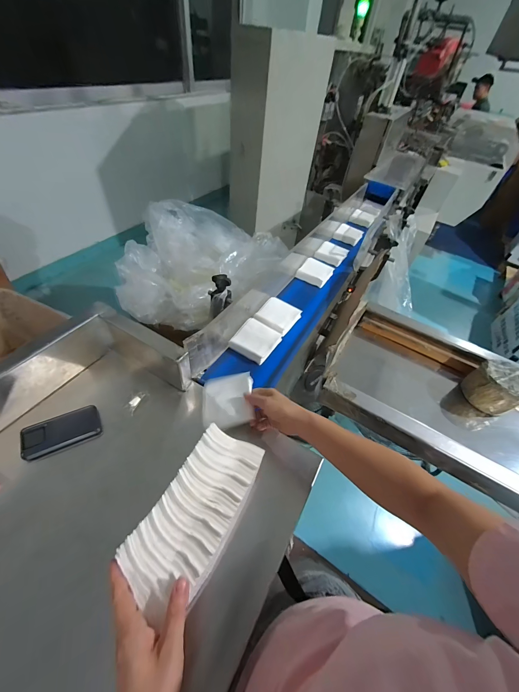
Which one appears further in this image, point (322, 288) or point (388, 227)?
point (388, 227)

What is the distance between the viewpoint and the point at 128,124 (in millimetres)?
2111

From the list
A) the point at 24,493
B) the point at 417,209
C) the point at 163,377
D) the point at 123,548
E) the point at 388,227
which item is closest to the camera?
the point at 123,548

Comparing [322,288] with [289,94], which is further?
[289,94]

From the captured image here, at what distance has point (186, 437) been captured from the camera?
1.748 feet

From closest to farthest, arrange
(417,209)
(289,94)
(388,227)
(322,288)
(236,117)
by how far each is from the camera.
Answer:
(322,288)
(388,227)
(289,94)
(236,117)
(417,209)

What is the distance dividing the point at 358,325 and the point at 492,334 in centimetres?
219.2

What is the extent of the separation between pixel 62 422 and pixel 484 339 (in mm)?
2777

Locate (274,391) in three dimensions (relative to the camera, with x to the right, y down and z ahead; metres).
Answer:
(0.026, 0.082, 0.477)

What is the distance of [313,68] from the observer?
1.195 metres

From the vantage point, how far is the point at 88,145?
1.990 m

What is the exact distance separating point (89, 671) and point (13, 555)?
17.1 centimetres

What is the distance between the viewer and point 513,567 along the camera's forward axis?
207 mm

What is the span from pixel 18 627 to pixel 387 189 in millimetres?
1600

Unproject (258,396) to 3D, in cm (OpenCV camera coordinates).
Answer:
(-0.2, 8.8, 46.7)

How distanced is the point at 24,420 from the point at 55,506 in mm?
173

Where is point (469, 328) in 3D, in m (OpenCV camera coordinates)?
(1.792, -0.149, 2.294)

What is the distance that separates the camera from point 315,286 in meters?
0.836

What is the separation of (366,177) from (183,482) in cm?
139.6

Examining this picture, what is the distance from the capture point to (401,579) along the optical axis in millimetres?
1087

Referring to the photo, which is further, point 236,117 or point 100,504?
point 236,117

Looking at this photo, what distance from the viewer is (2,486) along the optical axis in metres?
0.398

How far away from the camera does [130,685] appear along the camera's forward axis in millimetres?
224
